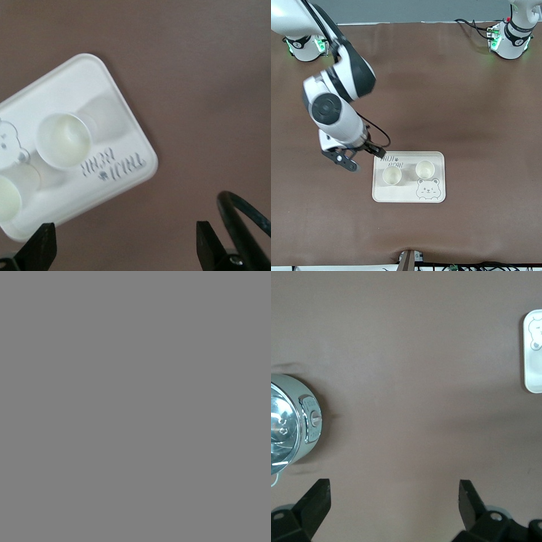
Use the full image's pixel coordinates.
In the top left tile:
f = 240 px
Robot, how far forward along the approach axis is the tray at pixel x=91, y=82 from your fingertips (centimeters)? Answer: About 22 cm along the axis.
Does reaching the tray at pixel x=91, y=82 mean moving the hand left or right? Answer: Easy: left.
